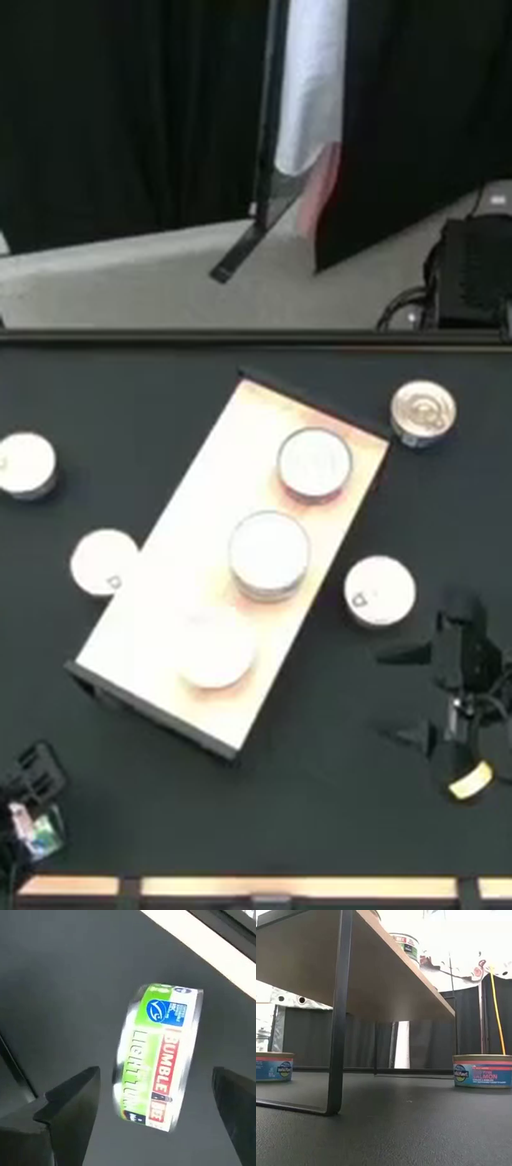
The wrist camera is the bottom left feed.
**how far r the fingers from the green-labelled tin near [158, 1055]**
1.3 centimetres.

